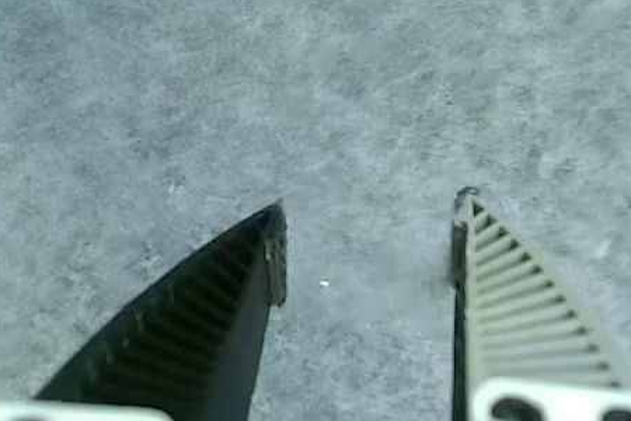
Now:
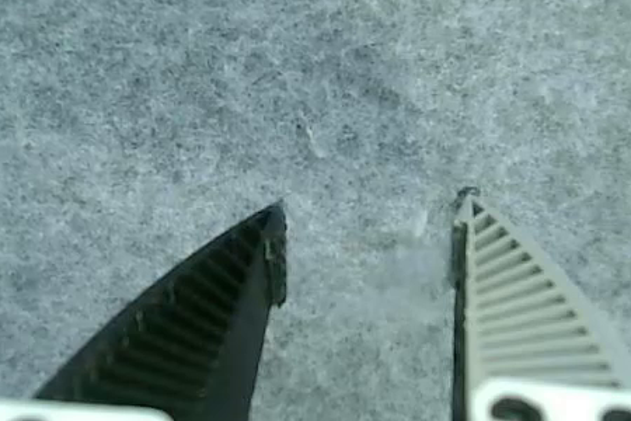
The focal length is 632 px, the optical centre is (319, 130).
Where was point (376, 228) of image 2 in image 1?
[557, 238]
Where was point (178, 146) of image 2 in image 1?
[434, 135]
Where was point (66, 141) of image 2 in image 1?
[348, 104]
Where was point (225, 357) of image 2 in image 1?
on the gripper
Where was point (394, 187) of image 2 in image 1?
[583, 214]
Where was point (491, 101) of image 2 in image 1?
out of view
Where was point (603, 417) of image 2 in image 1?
on the gripper
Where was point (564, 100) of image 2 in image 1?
out of view
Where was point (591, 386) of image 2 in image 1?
on the gripper
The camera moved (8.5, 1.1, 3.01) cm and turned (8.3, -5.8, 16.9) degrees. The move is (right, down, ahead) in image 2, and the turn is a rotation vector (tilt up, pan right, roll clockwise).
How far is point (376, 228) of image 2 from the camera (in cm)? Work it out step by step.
Same point in image 1: (557, 238)
Lens distortion: small
Without the rotation = (557, 238) rotated by (-8.3, 5.8, -16.9) degrees = (678, 251)
Shift in x = 678 − 376 = 302 px
Pixels from centre = 678 − 319 = 359 px
Depth = (focal length × move right − pixels from centre × move ahead) ÷ shift = (632 × 8.5 − 359 × 3.01) ÷ 302 = (5372 − 1080.59) ÷ 302 = 4291.41 ÷ 302 = 14.2 cm
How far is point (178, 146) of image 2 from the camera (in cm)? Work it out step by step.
Same point in image 1: (434, 135)
Lens distortion: small
Without the rotation = (434, 135) rotated by (-8.3, 5.8, -16.9) degrees = (512, 183)
Shift in x = 512 − 178 = 334 px
Pixels from centre = 512 − 319 = 193 px
Depth = (focal length × move right − pixels from centre × move ahead) ÷ shift = (632 × 8.5 − 193 × 3.01) ÷ 334 = (5372 − 580.93) ÷ 334 = 4791.07 ÷ 334 = 14.3 cm
